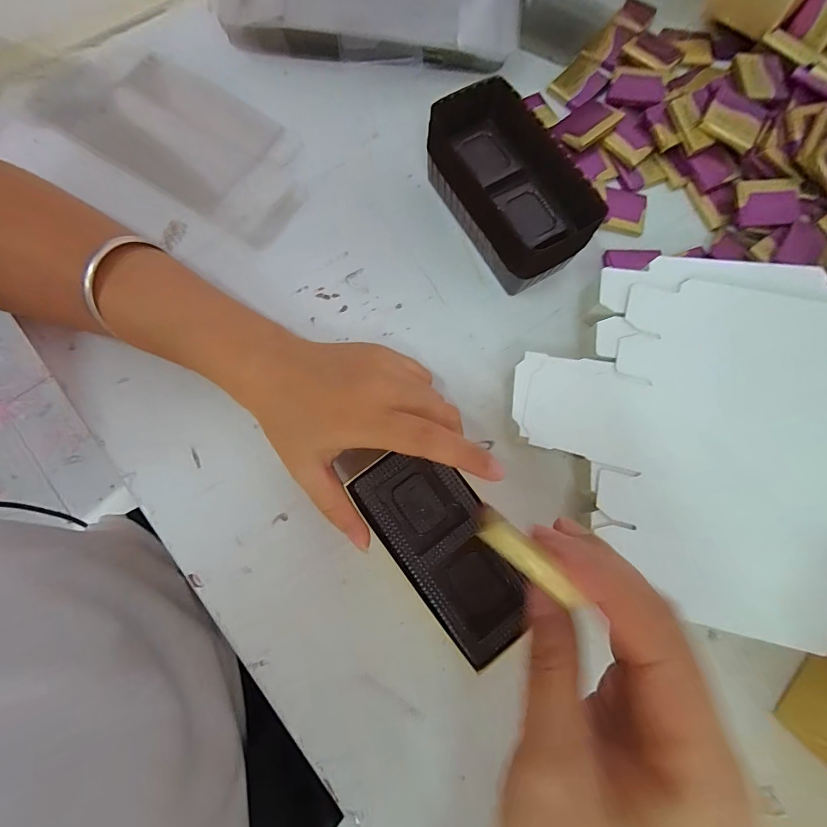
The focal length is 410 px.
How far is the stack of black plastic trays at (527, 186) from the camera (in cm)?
26.2
